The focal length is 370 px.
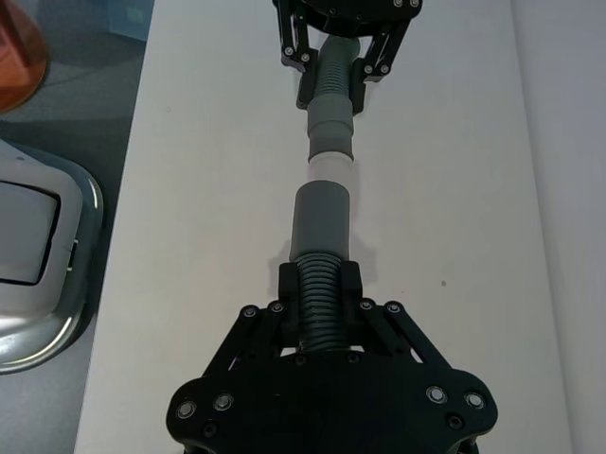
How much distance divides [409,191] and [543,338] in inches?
8.15

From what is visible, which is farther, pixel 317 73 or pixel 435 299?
pixel 435 299

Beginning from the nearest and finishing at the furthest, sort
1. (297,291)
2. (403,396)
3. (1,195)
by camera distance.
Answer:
(403,396)
(297,291)
(1,195)

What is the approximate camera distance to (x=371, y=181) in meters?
0.381

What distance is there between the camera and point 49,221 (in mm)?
810

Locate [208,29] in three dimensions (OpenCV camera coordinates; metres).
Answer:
(-0.098, -0.202, 0.377)

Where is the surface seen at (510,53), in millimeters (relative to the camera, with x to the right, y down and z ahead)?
(262, -221, 469)

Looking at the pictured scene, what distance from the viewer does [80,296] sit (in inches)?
37.49

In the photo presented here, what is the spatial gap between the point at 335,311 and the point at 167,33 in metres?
0.344

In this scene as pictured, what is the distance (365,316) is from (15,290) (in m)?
0.858

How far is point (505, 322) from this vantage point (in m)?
0.379

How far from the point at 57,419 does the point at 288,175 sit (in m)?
1.048

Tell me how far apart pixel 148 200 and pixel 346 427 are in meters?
0.278

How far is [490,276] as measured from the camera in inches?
15.31

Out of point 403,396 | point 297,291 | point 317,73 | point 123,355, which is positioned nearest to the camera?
point 403,396

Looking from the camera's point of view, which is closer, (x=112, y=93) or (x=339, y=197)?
(x=339, y=197)

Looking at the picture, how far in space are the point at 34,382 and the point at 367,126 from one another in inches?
43.74

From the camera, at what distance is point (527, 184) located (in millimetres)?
426

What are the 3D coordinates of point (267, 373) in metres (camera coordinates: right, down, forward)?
(-0.011, 0.044, 0.111)

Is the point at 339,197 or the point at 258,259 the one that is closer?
the point at 339,197

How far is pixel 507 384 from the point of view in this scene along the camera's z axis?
362mm

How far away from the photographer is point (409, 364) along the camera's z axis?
112 millimetres

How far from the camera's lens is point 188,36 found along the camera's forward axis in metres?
0.371
